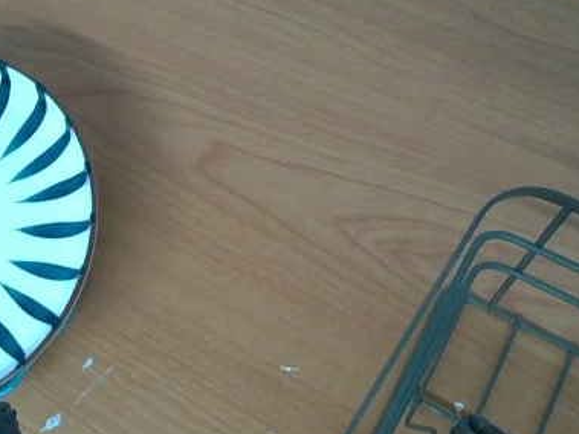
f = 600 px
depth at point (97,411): 12.8in
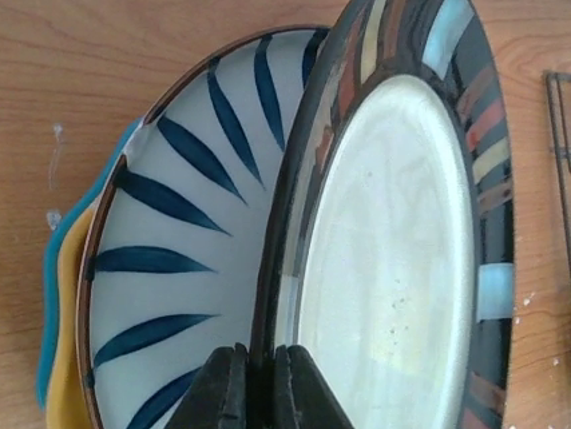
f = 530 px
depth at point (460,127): 8.5in
